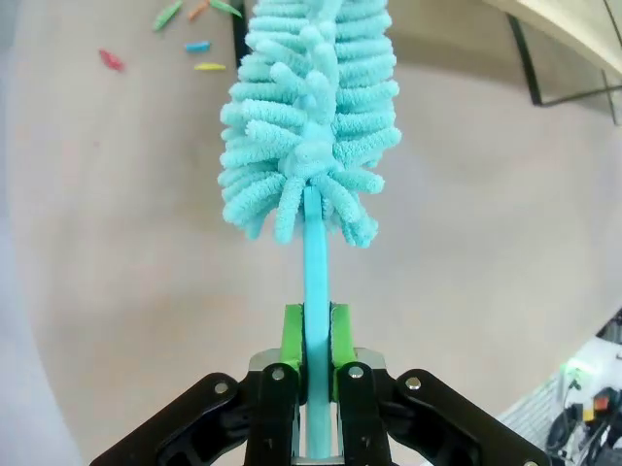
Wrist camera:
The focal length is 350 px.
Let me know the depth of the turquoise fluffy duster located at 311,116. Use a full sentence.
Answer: The estimated depth of the turquoise fluffy duster located at 311,116 from the camera is 12 centimetres.
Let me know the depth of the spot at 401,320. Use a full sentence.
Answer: The estimated depth of the spot at 401,320 from the camera is 32 centimetres.
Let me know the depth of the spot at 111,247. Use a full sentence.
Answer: The estimated depth of the spot at 111,247 from the camera is 22 centimetres.
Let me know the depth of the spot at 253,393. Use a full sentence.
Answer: The estimated depth of the spot at 253,393 from the camera is 10 centimetres.
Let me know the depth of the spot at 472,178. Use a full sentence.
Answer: The estimated depth of the spot at 472,178 from the camera is 35 centimetres.
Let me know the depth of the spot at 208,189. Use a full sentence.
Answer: The estimated depth of the spot at 208,189 from the camera is 24 centimetres.
